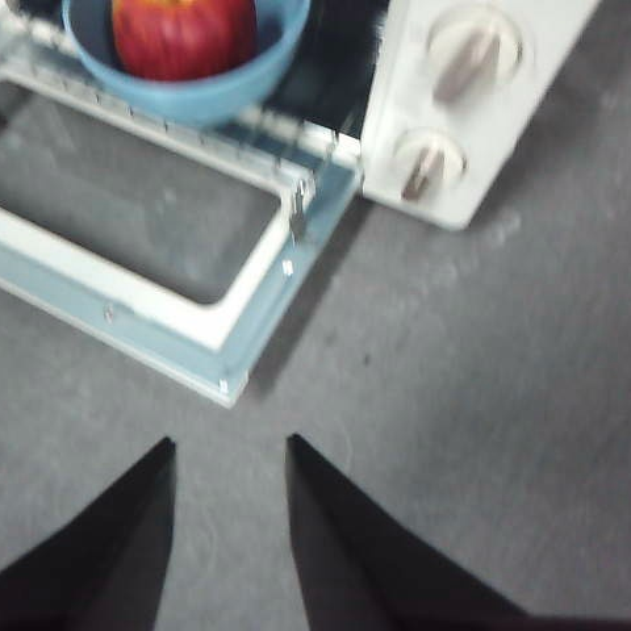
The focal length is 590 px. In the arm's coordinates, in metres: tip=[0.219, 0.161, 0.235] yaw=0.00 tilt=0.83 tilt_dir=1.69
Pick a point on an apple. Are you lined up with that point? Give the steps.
Apple: at (182, 34)
Spot straight below the gripper: (278, 545)
Error right in the picture ≈ -0.032 m
Error up in the picture ≈ 0.208 m
Picture right, in the arm's axes = (cos(yaw), sin(yaw)) = (cos(0.00), sin(0.00)) = (1.000, 0.000)
Picture up, in the arm's axes = (-sin(yaw), cos(yaw)) = (0.000, 1.000)
Move = error right × picture right + error up × picture up = -0.032 × (1.000, 0.000) + 0.208 × (0.000, 1.000) = (-0.032, 0.208) m
Goal = tip + move = (0.219, 0.161) + (-0.032, 0.208) = (0.187, 0.369) m
Length of the move = √((-0.032)² + 0.208²) = 0.210 m
Lined up (within 0.02 m)? 0.210 ≥ 0.02, so no
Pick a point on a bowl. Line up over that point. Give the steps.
Bowl: at (237, 91)
Spot straight below the gripper: (278, 545)
Error right in the picture ≈ -0.008 m
Error up in the picture ≈ 0.189 m
Picture right, in the arm's axes = (cos(yaw), sin(yaw)) = (cos(0.00), sin(0.00)) = (1.000, 0.000)
Picture up, in the arm's axes = (-sin(yaw), cos(yaw)) = (0.000, 1.000)
Move = error right × picture right + error up × picture up = -0.008 × (1.000, 0.000) + 0.189 × (0.000, 1.000) = (-0.008, 0.189) m
Goal = tip + move = (0.219, 0.161) + (-0.008, 0.189) = (0.211, 0.350) m
Length of the move = √((-0.008)² + 0.189²) = 0.189 m
Lined up to begin with (within 0.02 m)? 0.189 ≥ 0.02, so no
